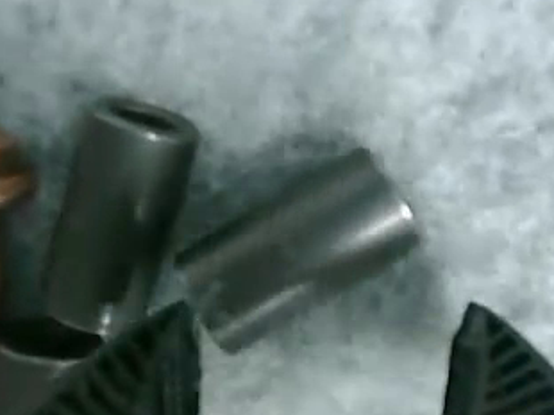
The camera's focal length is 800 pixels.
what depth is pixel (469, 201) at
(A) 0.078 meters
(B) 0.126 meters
B
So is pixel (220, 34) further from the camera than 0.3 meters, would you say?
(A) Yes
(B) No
B
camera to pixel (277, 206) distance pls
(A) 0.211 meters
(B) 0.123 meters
B
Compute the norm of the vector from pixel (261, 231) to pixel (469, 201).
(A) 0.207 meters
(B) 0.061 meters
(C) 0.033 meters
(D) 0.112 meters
C
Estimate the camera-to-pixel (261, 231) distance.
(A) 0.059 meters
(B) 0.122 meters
B
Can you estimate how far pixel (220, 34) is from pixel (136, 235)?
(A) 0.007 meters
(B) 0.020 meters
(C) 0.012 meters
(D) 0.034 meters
D
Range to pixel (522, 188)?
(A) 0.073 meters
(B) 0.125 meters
B
